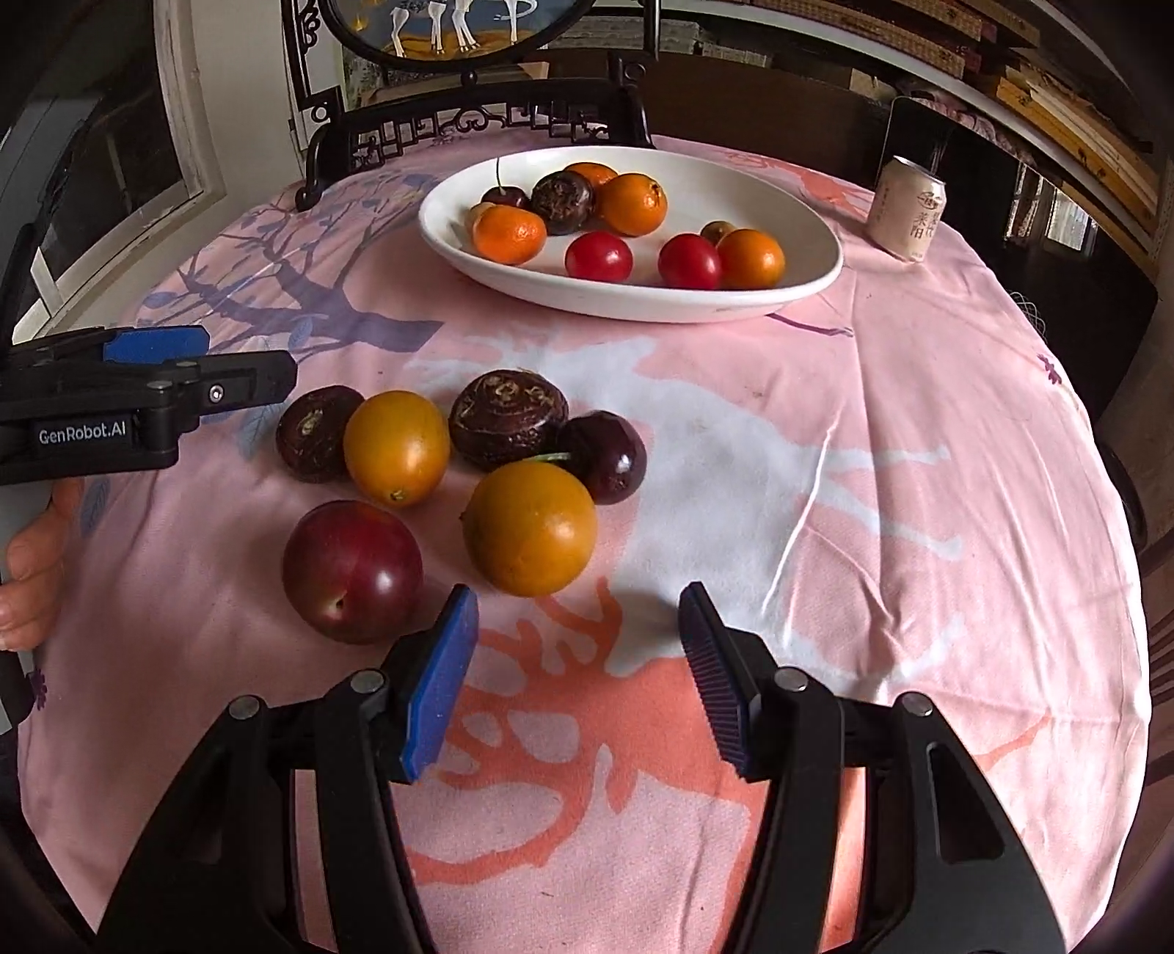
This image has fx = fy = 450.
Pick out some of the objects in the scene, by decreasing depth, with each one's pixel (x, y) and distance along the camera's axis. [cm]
1. black wooden chair: [608, 109], 37.5 cm
2. white oval plate: [699, 191], 29.3 cm
3. beige drink can: [909, 202], 25.0 cm
4. orange fruit: [597, 174], 24.0 cm
5. dark purple cherry: [511, 196], 23.2 cm
6. orange fruit: [632, 205], 22.4 cm
7. orange fruit: [503, 234], 20.1 cm
8. orange fruit: [750, 259], 19.0 cm
9. red cherry tomato: [593, 255], 18.9 cm
10. red cherry tomato: [688, 260], 18.8 cm
11. dark purple cherry: [603, 450], 13.4 cm
12. orange fruit: [396, 445], 12.6 cm
13. orange fruit: [530, 527], 11.1 cm

